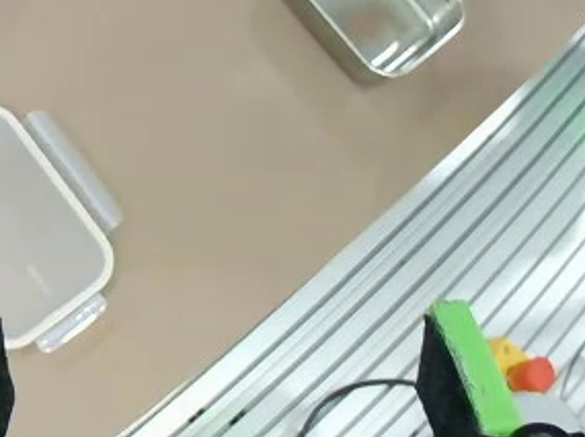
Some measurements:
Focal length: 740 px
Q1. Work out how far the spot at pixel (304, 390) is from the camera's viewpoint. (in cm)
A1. 77.2 cm, roughly.

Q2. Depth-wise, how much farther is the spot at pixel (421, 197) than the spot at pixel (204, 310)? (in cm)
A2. Roughly 22.6 cm.

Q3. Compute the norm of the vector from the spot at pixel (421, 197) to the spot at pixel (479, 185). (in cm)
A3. I'd say 7.8 cm.

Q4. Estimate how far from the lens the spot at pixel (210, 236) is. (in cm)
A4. The depth is 62.8 cm.

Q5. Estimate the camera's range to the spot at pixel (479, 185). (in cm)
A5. Roughly 86.6 cm from the viewpoint.

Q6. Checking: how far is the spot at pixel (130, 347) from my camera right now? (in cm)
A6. The camera is 59.7 cm from the spot at pixel (130, 347).

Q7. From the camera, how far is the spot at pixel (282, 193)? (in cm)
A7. 65.1 cm or so.

